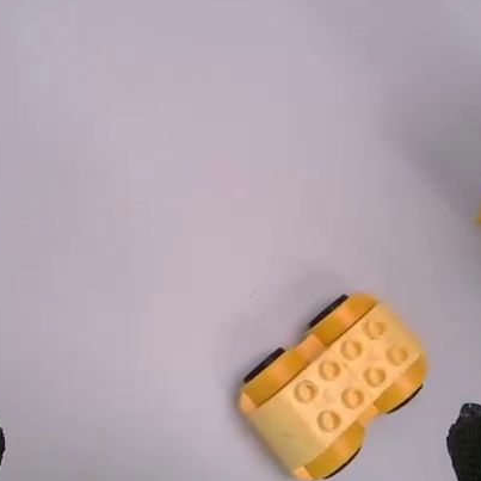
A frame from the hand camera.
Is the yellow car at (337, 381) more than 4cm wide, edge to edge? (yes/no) yes
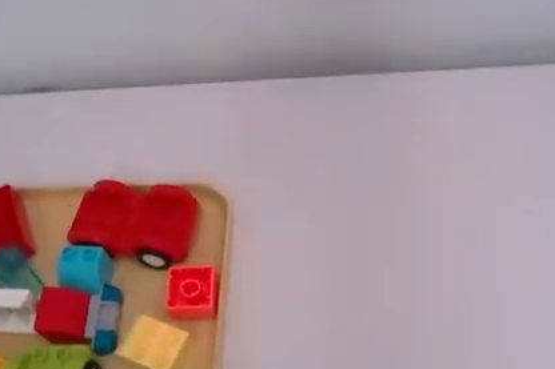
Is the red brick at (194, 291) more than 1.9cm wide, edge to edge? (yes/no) yes
